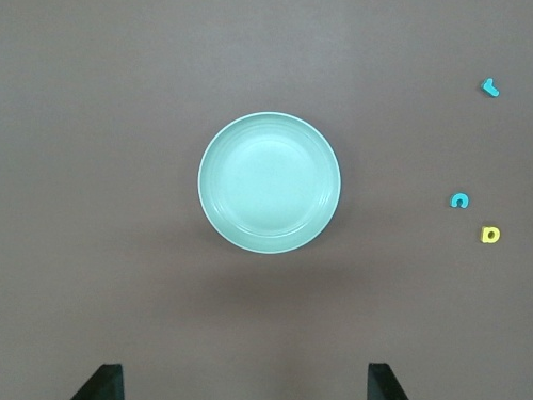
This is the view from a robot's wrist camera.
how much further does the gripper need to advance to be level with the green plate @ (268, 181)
16.9 inches.

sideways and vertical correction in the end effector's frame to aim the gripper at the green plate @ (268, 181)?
Right by 0.1 inches and up by 2.9 inches.

